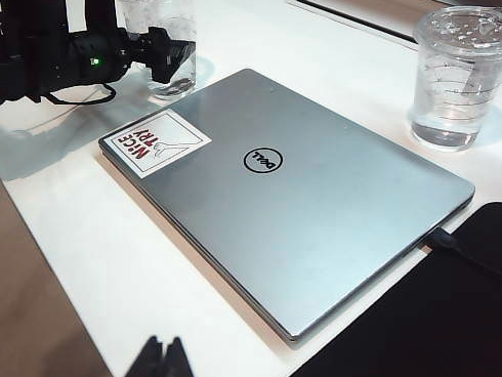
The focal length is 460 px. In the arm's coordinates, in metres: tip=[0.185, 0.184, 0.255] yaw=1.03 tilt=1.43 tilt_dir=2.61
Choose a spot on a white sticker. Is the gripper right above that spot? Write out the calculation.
White sticker: pixel (156, 141)
Spot straight below the gripper: below the picture
Gap right in the picture ≈ -0.076 m
Gap up in the picture ≈ 0.380 m
Picture right, in the arm's axes = (cos(yaw), sin(yaw)) = (cos(1.03), sin(1.03)) = (0.515, 0.857)
Picture up, in the arm's axes = (-sin(yaw), cos(yaw)) = (-0.857, 0.515)
Move = gap right · picture right + gap up · picture up = -0.076 · (0.515, 0.857) + 0.380 · (-0.857, 0.515) = (-0.365, 0.131) m
Target = tip + move = (0.185, 0.184) + (-0.365, 0.131) = (-0.180, 0.315) m
Length of the move = √((-0.365)² + 0.131²) = 0.388 m
Lined up (within 0.02 m)? 0.388 ≥ 0.02, so no
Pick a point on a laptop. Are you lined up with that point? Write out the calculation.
Laptop: pixel (307, 209)
Spot straight below the gripper: below the picture
Gap right in the picture ≈ 0.078 m
Gap up in the picture ≈ 0.260 m
Picture right, in the arm's axes = (cos(yaw), sin(yaw)) = (cos(1.03), sin(1.03)) = (0.515, 0.857)
Picture up, in the arm's axes = (-sin(yaw), cos(yaw)) = (-0.857, 0.515)
Move = gap right · picture right + gap up · picture up = 0.078 · (0.515, 0.857) + 0.260 · (-0.857, 0.515) = (-0.183, 0.201) m
Target = tip + move = (0.185, 0.184) + (-0.183, 0.201) = (0.002, 0.385) m
Length of the move = √((-0.183)² + 0.201²) = 0.272 m
Lined up (within 0.02 m)? 0.272 ≥ 0.02, so no
